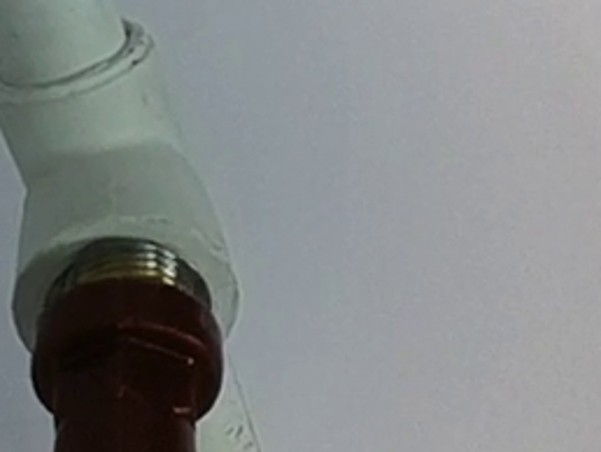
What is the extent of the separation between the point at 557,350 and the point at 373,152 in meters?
0.258

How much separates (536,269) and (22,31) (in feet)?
1.866

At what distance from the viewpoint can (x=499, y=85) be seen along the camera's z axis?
22.91 inches

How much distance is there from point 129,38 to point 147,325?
0.062 metres

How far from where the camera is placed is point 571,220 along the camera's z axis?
2.090 feet

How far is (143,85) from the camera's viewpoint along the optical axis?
0.469 feet

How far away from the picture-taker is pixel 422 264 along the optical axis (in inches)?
23.94

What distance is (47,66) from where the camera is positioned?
0.134 m

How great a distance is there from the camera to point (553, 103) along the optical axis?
60.0cm

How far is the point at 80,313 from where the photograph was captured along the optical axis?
0.349 ft

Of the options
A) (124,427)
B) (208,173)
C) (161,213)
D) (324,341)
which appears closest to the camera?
(124,427)

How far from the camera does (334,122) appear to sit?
0.554 m

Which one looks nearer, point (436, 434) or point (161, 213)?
point (161, 213)

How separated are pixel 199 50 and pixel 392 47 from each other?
5.37 inches

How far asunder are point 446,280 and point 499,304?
2.27 inches

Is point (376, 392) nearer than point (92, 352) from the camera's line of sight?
No

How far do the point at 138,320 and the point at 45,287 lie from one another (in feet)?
0.075

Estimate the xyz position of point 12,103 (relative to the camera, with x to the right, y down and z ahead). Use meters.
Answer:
(-0.052, -0.022, 0.137)

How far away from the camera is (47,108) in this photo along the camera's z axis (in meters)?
0.137

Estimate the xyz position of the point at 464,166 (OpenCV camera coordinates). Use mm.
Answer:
(123, -42, 593)

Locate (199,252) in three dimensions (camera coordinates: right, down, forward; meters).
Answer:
(-0.016, 0.004, 0.128)

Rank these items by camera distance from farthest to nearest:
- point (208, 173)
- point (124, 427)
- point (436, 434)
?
point (436, 434), point (208, 173), point (124, 427)
